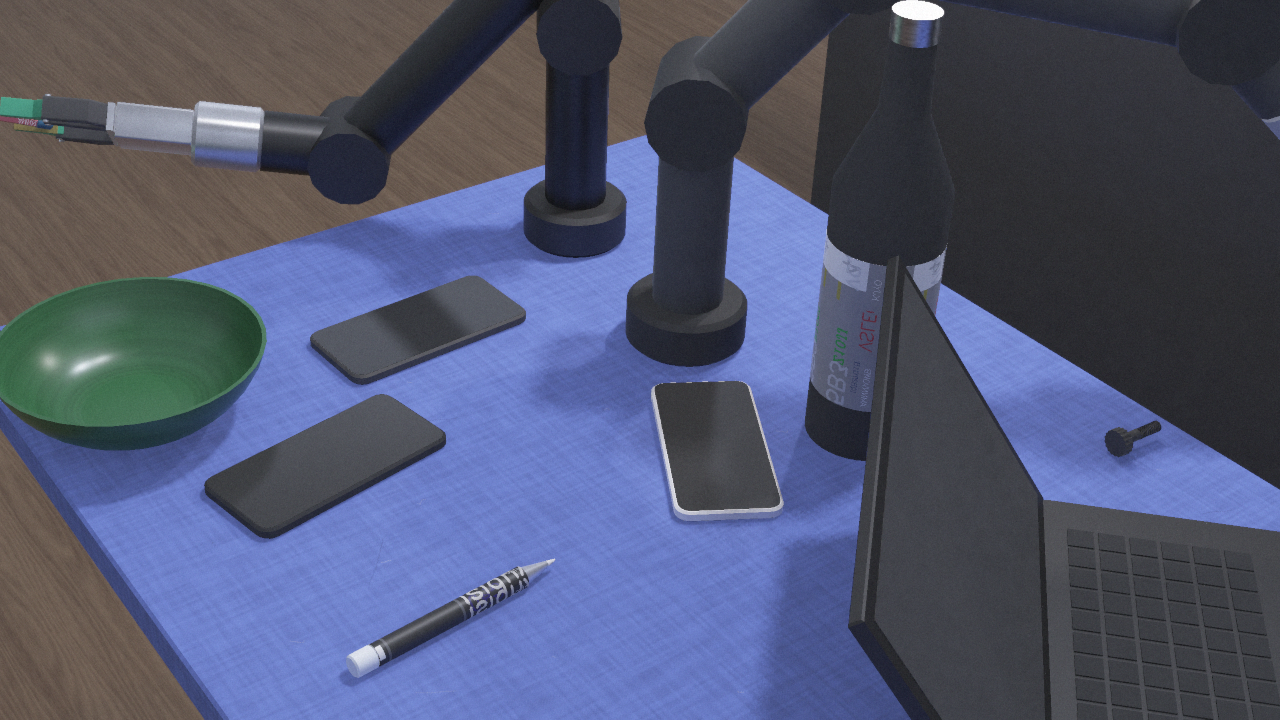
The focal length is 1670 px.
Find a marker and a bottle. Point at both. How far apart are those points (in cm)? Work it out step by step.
Marker: at (442, 619), depth ~ 94.7 cm
Bottle: at (877, 227), depth ~ 101.1 cm
Gap in the image plane ~ 34.3 cm
Depth gap = 101.1 - 94.7 = 6.4 cm
Distance = sqrt(gap in the image plane**2 + depth gap**2) = sqrt(34.3**2 + 6.4**2) = 34.9 cm
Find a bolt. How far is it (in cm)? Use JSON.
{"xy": [1125, 439], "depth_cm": 111.0}
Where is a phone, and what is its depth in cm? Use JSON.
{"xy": [416, 329], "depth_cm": 120.4}
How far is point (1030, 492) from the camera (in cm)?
103.8
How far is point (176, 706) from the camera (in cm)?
181.6
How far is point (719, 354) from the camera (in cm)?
118.9
